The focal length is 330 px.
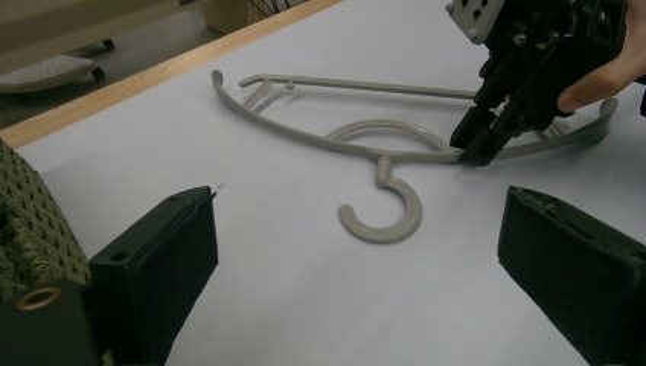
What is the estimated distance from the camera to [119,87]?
448 millimetres

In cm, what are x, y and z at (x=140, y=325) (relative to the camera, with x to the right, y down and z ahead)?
(-3.5, 2.7, 6.3)

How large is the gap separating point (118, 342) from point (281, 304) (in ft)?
0.538

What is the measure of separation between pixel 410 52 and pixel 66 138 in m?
0.418

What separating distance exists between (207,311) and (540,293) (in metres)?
0.197

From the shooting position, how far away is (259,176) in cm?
29.9

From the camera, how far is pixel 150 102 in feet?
1.270

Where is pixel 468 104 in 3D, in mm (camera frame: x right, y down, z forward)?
(156, -84, 354)

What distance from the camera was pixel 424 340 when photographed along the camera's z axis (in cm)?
19.9

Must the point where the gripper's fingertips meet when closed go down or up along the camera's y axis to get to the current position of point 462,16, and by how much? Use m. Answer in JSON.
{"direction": "up", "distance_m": 0.120}

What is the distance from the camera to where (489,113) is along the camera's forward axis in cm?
27.8

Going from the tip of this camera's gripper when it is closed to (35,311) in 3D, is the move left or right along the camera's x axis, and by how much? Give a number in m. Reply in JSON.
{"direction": "left", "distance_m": 0.058}

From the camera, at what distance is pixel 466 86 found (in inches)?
14.87

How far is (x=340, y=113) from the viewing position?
35.5 cm

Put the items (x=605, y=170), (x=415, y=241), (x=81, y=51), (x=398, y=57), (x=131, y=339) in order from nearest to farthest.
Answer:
(x=131, y=339), (x=415, y=241), (x=605, y=170), (x=398, y=57), (x=81, y=51)

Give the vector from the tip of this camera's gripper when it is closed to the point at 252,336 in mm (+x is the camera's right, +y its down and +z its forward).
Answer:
(-54, 88, 92)

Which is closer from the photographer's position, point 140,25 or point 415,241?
point 415,241

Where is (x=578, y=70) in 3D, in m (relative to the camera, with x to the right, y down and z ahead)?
(0.156, -0.068, 0.201)

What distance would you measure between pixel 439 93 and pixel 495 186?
0.128m

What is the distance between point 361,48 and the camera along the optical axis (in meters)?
0.453

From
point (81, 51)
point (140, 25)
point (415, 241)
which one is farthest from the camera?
point (81, 51)

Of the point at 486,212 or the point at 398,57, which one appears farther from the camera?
the point at 398,57

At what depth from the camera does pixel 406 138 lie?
32.4 centimetres

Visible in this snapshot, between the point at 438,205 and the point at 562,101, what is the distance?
0.357 ft

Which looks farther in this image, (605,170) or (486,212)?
(605,170)

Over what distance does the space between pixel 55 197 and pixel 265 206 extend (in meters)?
0.194

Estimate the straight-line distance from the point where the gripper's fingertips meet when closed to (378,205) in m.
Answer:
0.160
